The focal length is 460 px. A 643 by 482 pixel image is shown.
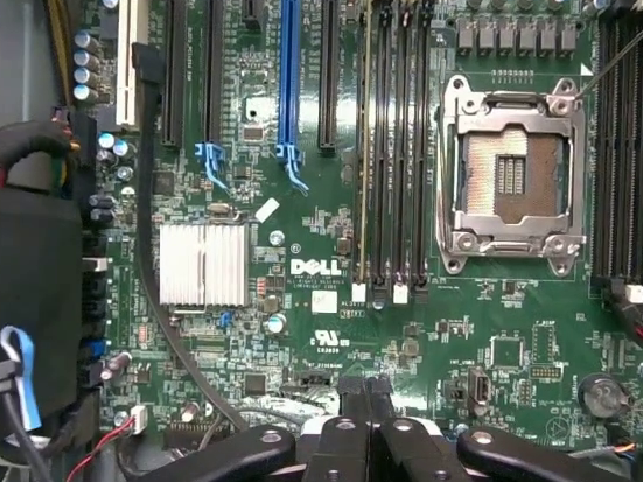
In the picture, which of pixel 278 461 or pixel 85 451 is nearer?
pixel 278 461

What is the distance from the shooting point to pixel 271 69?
0.246 meters

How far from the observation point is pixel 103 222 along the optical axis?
0.247 metres

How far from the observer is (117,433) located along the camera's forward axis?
9.46 inches

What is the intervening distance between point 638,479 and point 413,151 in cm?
22.3

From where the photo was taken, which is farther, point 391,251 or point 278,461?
point 391,251

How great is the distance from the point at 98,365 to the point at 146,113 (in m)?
0.135

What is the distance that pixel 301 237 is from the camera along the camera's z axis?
0.244 meters

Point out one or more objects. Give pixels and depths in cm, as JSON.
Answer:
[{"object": "open CPU socket", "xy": [510, 177], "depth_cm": 23.7}, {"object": "silver heatsink", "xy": [202, 263], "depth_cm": 24.0}]

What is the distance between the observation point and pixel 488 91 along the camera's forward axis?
0.238 metres

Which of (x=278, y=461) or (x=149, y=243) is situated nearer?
(x=278, y=461)

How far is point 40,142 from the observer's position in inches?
7.50

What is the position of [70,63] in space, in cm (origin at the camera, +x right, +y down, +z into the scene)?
(-13.2, -9.3, 24.5)

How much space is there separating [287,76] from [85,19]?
11.5 cm

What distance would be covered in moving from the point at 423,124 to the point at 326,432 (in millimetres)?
177

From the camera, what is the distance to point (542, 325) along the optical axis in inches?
9.30

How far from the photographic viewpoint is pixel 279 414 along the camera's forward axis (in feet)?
0.792

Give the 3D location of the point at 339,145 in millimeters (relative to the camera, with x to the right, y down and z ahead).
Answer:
(9, -50, 243)
